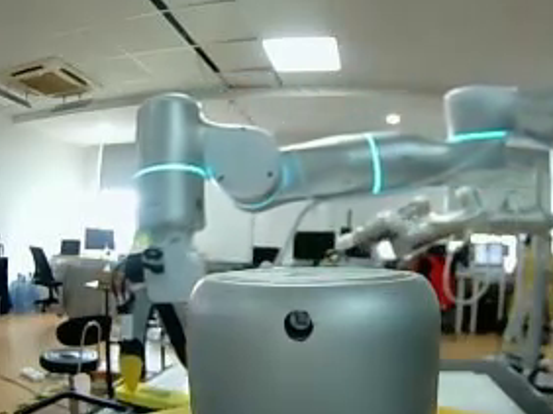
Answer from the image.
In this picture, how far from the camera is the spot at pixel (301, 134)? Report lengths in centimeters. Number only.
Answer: 512.6
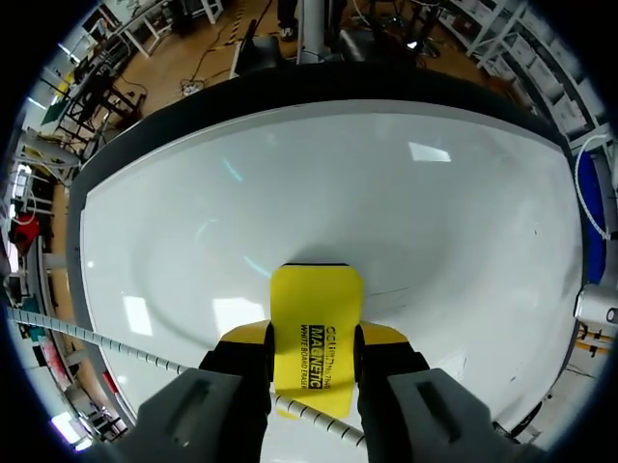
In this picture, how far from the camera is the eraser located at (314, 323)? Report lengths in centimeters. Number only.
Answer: 9.4
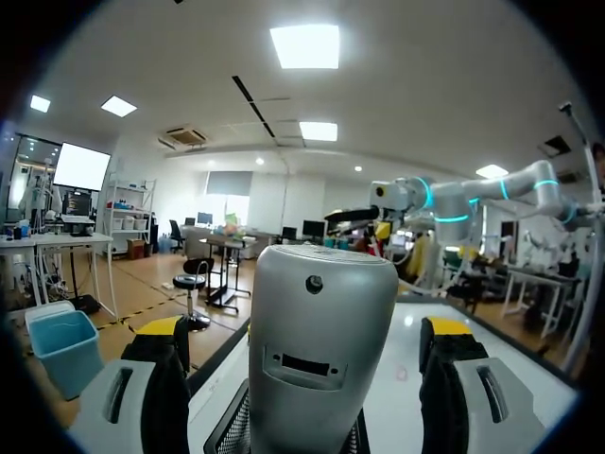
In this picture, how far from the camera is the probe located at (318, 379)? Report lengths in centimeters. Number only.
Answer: 5.6
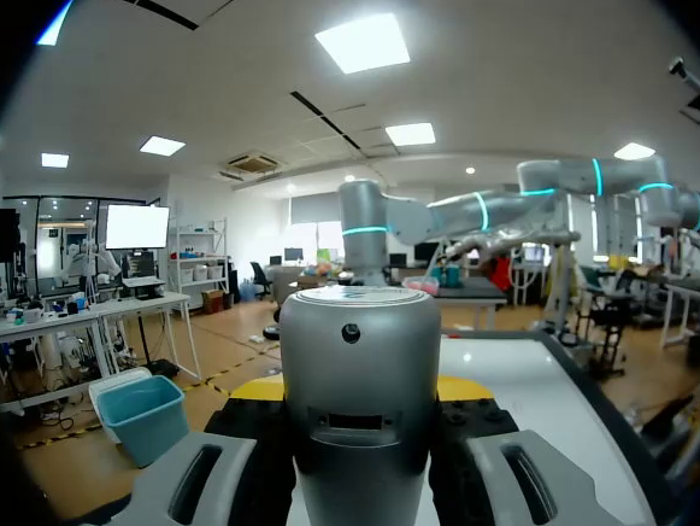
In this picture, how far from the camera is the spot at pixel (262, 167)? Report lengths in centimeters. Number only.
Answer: 416.6
